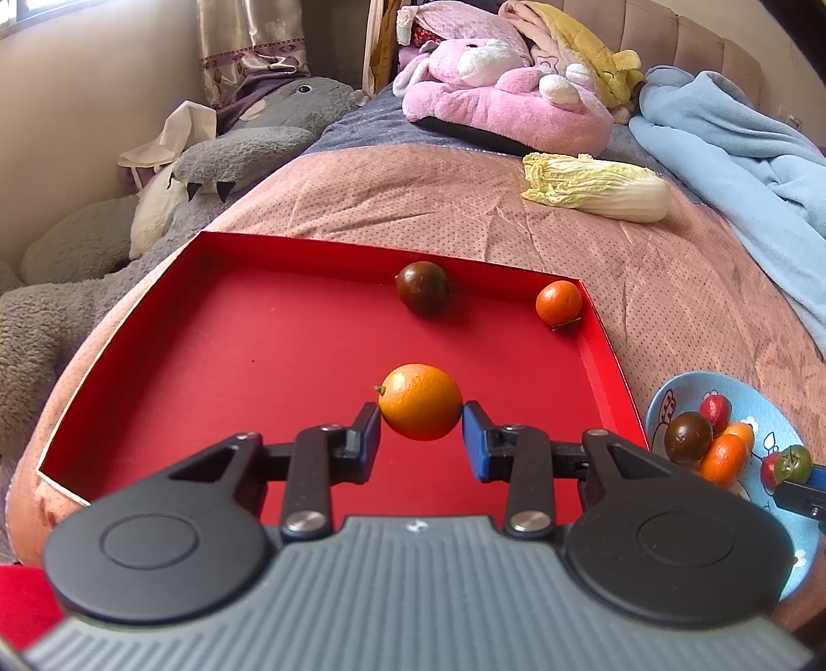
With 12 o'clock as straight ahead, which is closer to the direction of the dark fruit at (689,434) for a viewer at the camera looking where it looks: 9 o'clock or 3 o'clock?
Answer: 3 o'clock
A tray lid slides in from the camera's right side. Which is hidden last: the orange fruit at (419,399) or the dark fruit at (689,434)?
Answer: the orange fruit
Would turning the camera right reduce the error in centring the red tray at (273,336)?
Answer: no
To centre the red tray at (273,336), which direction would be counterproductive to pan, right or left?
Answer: right
